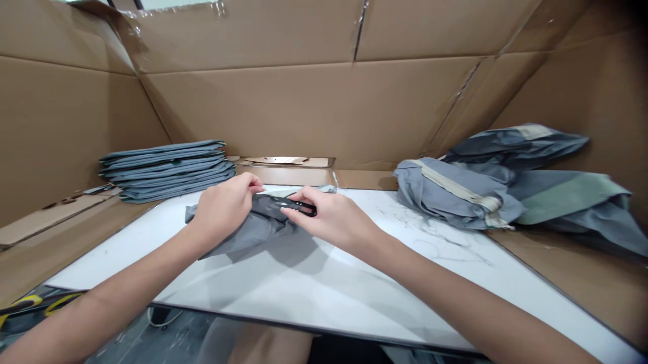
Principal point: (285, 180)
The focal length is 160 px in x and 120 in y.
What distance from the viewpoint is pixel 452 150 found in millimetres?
490

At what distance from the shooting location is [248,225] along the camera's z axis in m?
0.243

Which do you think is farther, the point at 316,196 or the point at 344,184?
the point at 344,184

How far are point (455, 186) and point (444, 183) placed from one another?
24 mm

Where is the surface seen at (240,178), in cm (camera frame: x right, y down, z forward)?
(-6.0, -0.3, 21.0)

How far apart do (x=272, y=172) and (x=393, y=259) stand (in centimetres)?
56.4

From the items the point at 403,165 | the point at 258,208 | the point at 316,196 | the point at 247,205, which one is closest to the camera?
the point at 316,196

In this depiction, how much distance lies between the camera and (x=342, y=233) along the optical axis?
0.537ft

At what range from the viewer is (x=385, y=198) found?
465mm

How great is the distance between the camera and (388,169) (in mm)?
641

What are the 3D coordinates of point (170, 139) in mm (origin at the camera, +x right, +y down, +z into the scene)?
(-503, -242, 692)

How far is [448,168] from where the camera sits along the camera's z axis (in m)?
0.427

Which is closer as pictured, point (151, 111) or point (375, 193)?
point (375, 193)

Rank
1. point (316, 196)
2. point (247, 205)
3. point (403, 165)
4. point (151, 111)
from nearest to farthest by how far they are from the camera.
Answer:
point (316, 196), point (247, 205), point (403, 165), point (151, 111)

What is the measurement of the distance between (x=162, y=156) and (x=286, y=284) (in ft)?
1.780

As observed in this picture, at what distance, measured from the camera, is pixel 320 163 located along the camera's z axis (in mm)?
723

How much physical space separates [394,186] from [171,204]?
2.286 feet

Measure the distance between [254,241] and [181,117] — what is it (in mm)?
707

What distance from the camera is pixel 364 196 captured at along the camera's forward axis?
1.592ft

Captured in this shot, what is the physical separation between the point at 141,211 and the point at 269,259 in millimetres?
407

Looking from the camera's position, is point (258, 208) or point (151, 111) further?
point (151, 111)

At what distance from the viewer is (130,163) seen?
0.450 meters

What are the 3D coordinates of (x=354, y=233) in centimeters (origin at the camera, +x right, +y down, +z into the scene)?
(7.0, 7.2, 16.2)
